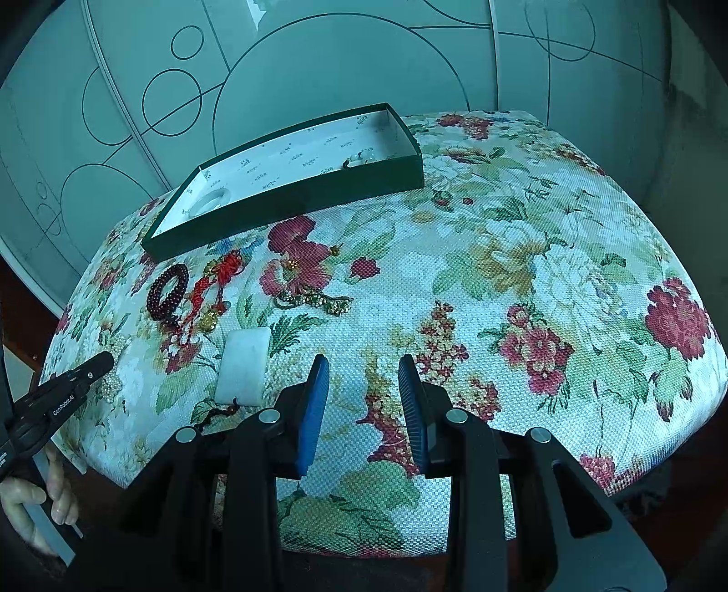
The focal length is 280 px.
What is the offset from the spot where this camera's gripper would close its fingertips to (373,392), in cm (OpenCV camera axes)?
(0.4, 1.6, 1.3)

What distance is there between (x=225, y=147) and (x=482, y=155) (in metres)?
0.468

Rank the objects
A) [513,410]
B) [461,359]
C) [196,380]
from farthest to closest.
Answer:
[196,380] > [461,359] > [513,410]

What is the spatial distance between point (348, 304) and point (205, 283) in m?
0.143

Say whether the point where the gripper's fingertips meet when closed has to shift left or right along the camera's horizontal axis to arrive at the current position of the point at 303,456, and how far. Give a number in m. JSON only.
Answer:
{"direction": "left", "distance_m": 0.018}

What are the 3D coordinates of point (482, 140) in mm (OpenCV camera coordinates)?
(150, -196, 298)

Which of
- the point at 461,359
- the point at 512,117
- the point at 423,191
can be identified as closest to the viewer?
the point at 461,359

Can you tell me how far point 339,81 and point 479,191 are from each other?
0.338m

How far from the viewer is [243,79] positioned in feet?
1.153

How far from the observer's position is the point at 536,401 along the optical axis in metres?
0.118

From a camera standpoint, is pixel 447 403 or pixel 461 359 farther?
pixel 461 359

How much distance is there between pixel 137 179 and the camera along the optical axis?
1.524ft

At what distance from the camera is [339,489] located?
0.113m

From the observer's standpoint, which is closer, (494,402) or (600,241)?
(494,402)

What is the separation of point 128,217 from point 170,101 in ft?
0.973

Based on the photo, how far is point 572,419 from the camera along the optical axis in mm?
106

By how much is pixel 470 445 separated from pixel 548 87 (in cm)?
66.8

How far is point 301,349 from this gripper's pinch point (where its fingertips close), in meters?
0.055

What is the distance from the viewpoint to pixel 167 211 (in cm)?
30.9

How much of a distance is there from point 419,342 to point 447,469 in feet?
0.306

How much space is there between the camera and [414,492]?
0.106 metres

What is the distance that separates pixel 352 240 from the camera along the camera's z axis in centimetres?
22.0

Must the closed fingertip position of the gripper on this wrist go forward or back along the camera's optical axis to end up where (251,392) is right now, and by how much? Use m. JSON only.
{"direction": "forward", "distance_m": 0.022}

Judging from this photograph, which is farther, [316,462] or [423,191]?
[423,191]

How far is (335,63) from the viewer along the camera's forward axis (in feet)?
1.143

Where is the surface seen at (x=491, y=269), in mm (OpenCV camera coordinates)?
(85, -16, 175)

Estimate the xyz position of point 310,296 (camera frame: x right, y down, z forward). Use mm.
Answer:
(-37, 2, 190)
